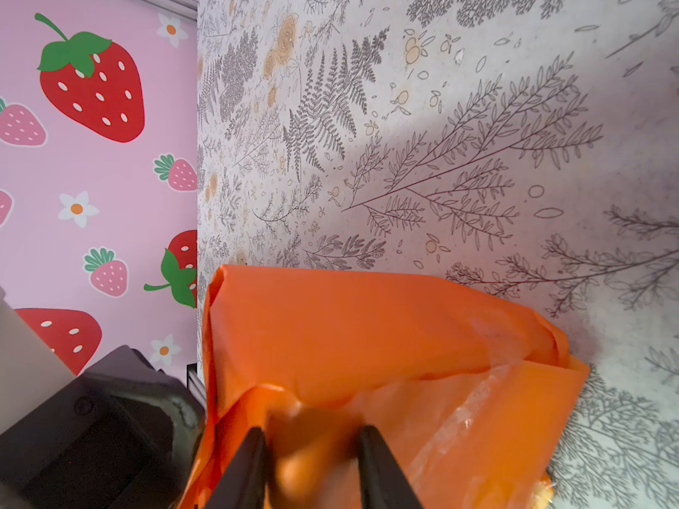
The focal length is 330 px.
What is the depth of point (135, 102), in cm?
66.4
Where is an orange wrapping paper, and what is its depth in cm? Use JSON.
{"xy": [469, 376], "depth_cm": 10.6}
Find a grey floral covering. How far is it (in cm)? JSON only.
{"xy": [523, 138], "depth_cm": 16.0}
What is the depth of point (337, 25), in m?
0.281
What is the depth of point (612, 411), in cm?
13.3
